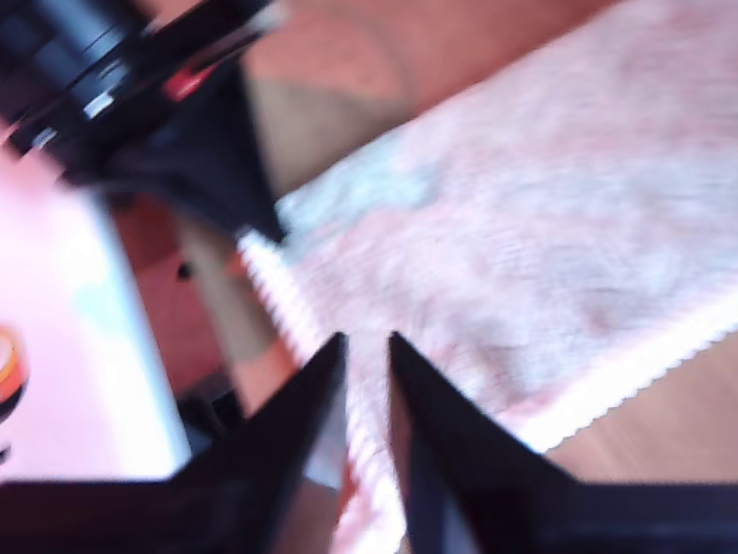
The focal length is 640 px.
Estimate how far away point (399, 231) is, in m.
0.26
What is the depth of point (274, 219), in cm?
25.3
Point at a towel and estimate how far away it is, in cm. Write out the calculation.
Location: (574, 158)
Endpoints: (478, 83), (661, 376)
Size in the image = sqrt((661 - 478)**2 + (376 - 83)**2) = 345 px
True size ~ 13.6 cm
Distance from the camera = focal length * true size / size in the image = 640 * 13.6 / 345 = 25.2 cm
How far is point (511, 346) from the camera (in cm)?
22.4
